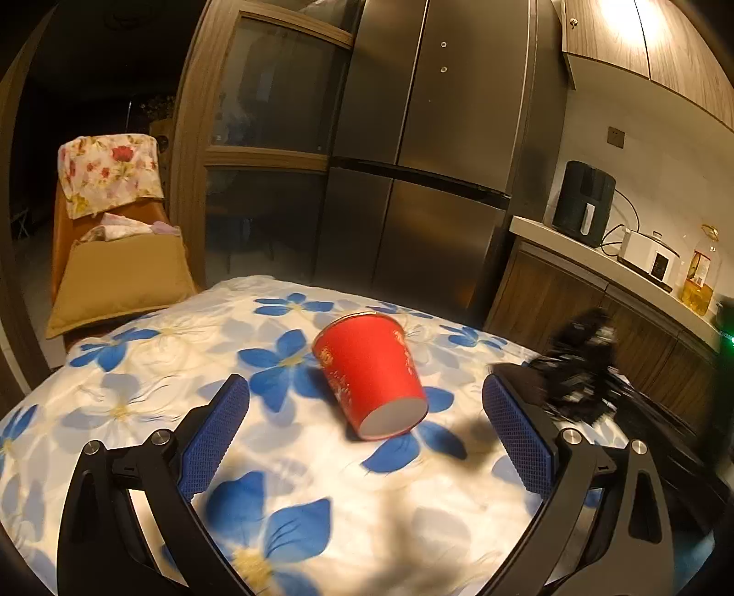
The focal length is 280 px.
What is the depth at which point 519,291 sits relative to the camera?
766 mm

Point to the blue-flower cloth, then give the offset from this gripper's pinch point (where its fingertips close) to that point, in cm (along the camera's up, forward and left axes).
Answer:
(138, 366), offset (-2.2, 4.8, 19.3)

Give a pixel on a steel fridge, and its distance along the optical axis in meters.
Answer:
[426,151], 0.735 meters

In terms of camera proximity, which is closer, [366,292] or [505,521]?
[505,521]

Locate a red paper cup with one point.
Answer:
[373, 373]

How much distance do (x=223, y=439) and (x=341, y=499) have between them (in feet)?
0.321

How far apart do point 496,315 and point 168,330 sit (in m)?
0.863

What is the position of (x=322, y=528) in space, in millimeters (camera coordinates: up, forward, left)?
(-127, 118, 24)

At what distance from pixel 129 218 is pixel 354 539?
99.5 cm

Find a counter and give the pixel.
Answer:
[609,270]

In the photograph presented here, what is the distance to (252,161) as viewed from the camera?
2.865 ft

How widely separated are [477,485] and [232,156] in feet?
3.468

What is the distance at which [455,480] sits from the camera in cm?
16.4

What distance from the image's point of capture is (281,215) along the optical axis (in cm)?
109.5

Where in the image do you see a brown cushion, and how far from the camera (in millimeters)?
[124,270], 492 millimeters

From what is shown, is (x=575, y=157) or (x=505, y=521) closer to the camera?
(x=505, y=521)

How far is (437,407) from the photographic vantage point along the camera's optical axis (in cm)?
23.0

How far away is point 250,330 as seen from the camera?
0.281 m

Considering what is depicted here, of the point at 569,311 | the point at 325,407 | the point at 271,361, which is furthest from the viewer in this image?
the point at 569,311

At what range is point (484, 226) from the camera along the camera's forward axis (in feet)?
2.238

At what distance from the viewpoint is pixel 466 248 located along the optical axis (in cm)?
73.1

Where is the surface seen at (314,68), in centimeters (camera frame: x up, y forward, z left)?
(94.6, 85.7, 20.7)
